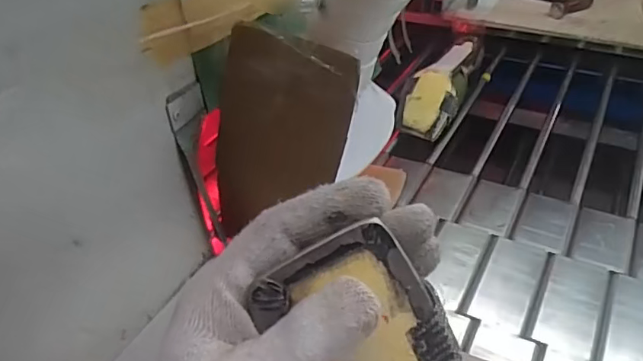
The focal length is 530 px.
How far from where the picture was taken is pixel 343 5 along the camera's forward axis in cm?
42.5

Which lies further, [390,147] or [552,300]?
[390,147]

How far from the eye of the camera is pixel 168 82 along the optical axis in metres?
0.428

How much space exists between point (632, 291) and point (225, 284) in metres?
0.497

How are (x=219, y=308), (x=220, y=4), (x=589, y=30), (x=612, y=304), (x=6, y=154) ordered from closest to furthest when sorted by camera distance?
(x=219, y=308) → (x=6, y=154) → (x=220, y=4) → (x=612, y=304) → (x=589, y=30)

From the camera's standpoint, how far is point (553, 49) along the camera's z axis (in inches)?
38.88

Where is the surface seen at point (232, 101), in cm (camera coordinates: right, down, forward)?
(-8.0, -7.1, 47.6)

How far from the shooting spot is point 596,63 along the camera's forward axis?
98.1 centimetres

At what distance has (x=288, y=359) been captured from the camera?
7.71 inches

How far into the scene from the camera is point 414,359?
228 millimetres

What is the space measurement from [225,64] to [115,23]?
4.51 inches

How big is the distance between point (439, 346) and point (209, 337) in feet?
0.320

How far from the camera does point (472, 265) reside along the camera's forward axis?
59.0 cm

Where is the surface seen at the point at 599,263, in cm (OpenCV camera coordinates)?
(30.7, 9.1, 58.4)

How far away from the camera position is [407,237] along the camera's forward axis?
240 mm

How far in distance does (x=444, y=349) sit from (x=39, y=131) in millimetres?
284

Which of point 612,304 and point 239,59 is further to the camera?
point 612,304

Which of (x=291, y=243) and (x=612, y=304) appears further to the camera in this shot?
(x=612, y=304)

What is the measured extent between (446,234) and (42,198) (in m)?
0.435

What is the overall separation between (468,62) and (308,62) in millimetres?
495

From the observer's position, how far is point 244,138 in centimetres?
48.0

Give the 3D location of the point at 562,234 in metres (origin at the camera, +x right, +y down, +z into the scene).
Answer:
(0.281, 0.063, 0.616)

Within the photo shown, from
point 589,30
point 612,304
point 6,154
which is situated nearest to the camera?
point 6,154
